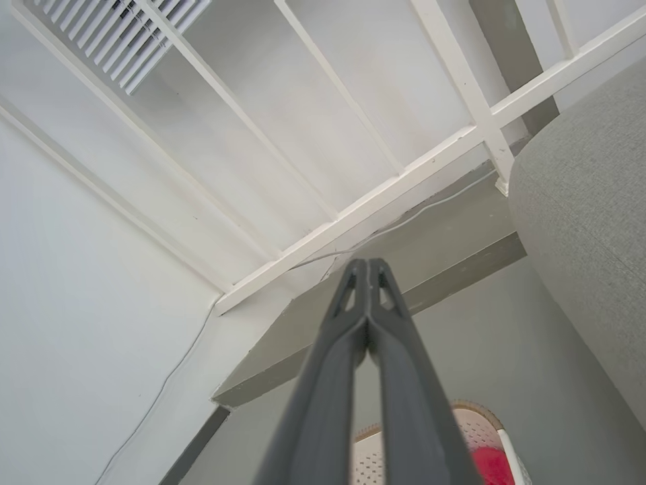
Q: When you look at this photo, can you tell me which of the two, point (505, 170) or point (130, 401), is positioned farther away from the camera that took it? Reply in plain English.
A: As for point (505, 170) and point (130, 401), the farther away is point (130, 401).
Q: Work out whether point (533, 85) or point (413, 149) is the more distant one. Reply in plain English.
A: Between point (413, 149) and point (533, 85), the one that lies farther from the camera is point (413, 149).
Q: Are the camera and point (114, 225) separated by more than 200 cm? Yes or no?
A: No.
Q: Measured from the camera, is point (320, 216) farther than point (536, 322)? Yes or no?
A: Yes.
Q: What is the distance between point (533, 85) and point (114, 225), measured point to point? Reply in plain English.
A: distance from point (533, 85) to point (114, 225) is roughly 99.9 cm
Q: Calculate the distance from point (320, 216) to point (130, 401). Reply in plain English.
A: The straight-line distance between point (320, 216) and point (130, 401) is 71.6 cm.
